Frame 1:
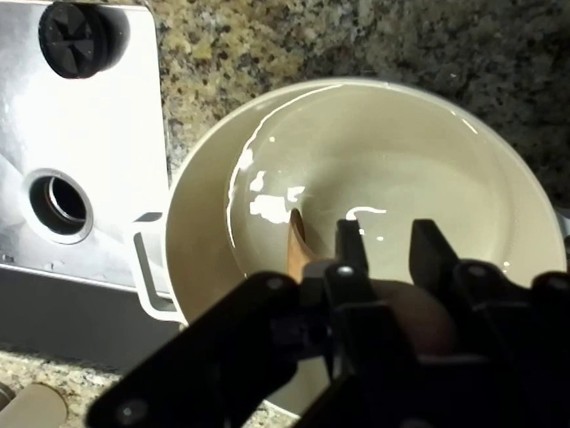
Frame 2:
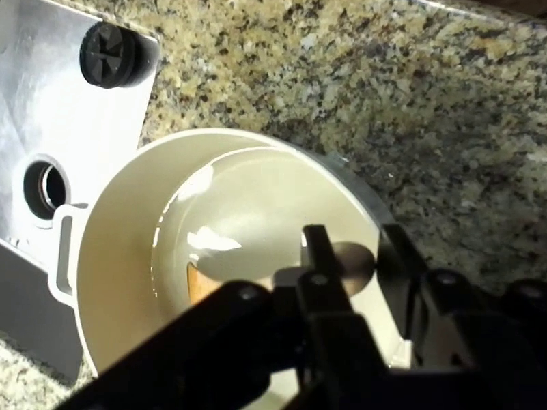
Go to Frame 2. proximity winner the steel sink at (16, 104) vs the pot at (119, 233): The pot.
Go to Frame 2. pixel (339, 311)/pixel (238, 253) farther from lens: Pixel (238, 253).
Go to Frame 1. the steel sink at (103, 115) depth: 597 millimeters.
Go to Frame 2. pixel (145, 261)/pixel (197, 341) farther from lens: Pixel (145, 261).
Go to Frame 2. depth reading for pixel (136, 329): 406 millimeters.
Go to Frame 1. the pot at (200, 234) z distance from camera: 354 millimeters.
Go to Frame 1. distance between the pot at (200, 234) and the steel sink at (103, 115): 321 millimeters.
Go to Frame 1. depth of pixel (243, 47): 362 millimeters.
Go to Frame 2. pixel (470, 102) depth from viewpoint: 345 millimeters.
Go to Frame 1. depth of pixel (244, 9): 350 millimeters.
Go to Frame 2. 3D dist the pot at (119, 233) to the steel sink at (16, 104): 469 millimeters.
